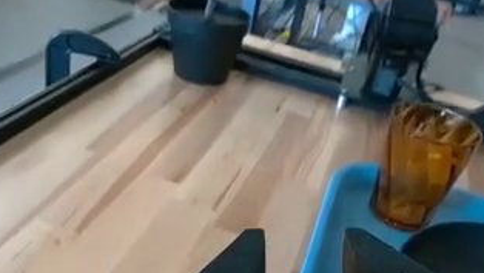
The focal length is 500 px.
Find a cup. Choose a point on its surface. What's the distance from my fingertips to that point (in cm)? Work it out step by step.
Where the fingertips would meet: at (310, 253), depth ≈ 11.0 cm
Cup: at (433, 138), depth ≈ 47.0 cm
Forward = object depth - fingertip depth = 47.0 - 11.0 = 36.0 cm
Right of the fingertips ≈ 15.0 cm
Down from the fingertips ≈ -4.6 cm
Distance = √(forward² + right² + down²) = √(36.0² + 15.0² + (-4.6)²) = 39.3 cm
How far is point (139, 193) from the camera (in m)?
0.490
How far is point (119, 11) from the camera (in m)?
3.421
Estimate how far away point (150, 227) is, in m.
0.452
